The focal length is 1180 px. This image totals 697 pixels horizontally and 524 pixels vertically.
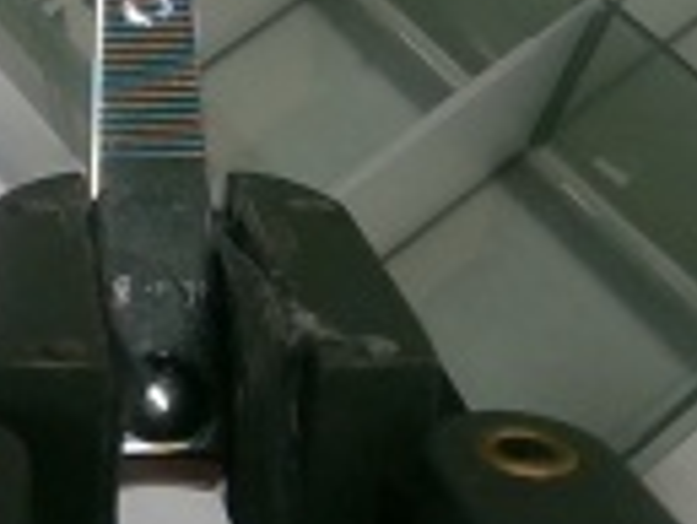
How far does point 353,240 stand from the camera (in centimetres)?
9.6

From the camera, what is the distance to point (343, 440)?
0.08 metres

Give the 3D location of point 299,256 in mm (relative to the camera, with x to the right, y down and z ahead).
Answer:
(-4, 0, 92)

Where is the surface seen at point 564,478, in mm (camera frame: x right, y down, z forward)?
(12, 13, 76)

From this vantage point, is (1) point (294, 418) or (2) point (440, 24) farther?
(2) point (440, 24)

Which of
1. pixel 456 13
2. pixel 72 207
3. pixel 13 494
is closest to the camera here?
pixel 13 494

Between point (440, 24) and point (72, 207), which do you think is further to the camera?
point (440, 24)

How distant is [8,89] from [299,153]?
0.176 ft

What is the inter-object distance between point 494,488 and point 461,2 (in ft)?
0.47

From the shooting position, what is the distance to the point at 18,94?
0.670 feet

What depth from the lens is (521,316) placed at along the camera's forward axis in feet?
0.66

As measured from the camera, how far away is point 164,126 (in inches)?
4.10

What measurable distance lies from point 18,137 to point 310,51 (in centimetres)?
5.5

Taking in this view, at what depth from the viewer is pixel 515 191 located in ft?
0.69

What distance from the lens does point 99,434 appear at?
7.8cm

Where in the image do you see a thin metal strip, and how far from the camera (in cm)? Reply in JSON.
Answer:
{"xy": [148, 62], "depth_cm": 10.8}

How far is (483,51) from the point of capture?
0.21m

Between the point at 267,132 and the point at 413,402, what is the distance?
134 millimetres
